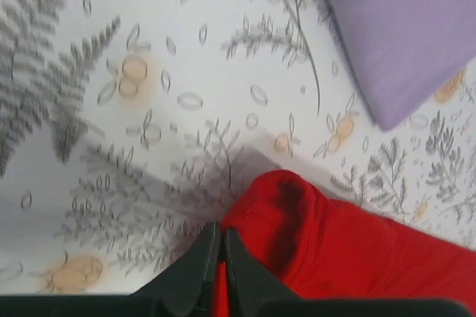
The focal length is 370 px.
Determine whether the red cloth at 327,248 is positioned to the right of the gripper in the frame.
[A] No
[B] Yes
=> [B] Yes
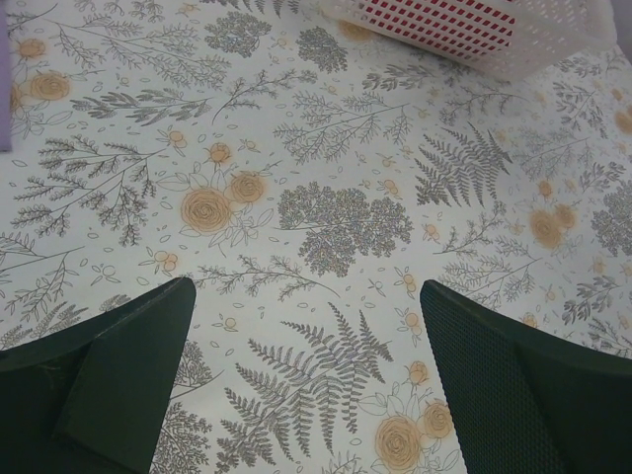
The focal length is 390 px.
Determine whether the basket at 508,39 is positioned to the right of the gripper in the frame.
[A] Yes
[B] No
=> [A] Yes
